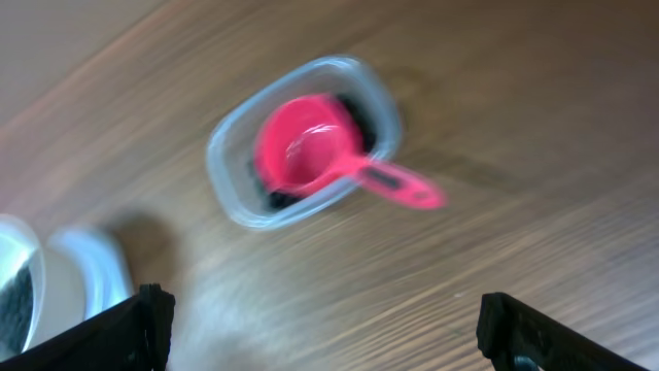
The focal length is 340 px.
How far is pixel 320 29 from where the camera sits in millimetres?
390

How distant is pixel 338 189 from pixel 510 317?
0.191 meters

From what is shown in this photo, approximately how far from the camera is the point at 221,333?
345 millimetres

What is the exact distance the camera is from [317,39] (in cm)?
38.9

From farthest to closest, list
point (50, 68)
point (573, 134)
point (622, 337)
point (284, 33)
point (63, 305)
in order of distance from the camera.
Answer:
1. point (50, 68)
2. point (284, 33)
3. point (63, 305)
4. point (573, 134)
5. point (622, 337)

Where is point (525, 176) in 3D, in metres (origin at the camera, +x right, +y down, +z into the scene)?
(0.177, -0.007, 0.294)

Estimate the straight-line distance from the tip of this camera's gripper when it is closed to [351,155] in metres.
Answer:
0.192

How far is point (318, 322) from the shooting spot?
319 millimetres

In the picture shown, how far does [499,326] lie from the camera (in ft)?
0.289

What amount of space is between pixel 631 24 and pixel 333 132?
11.13 inches

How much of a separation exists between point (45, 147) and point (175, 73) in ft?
0.775

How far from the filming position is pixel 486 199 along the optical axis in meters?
0.299

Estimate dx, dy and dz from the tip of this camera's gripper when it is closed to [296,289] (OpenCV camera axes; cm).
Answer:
(-3.0, 6.9, 23.7)

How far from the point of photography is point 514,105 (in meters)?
0.310

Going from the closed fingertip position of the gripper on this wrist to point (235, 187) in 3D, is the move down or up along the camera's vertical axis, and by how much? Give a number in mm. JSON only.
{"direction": "up", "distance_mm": 33}

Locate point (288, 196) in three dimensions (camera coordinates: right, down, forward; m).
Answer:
(-0.035, 0.011, 0.311)

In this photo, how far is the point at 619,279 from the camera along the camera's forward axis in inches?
10.18

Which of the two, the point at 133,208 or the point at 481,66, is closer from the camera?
the point at 481,66

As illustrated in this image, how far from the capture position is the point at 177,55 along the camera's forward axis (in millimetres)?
449

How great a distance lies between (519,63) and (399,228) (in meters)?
0.195

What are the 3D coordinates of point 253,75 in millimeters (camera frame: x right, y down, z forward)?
(-88, -132, 404)

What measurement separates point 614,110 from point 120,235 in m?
0.533

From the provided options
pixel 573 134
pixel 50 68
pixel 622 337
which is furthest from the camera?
pixel 50 68

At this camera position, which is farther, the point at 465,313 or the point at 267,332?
the point at 267,332

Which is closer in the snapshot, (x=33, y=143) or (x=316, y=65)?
(x=316, y=65)

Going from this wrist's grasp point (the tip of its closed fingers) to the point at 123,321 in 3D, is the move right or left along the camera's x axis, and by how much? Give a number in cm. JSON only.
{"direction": "left", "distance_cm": 4.6}

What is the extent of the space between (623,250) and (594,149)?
8.5cm
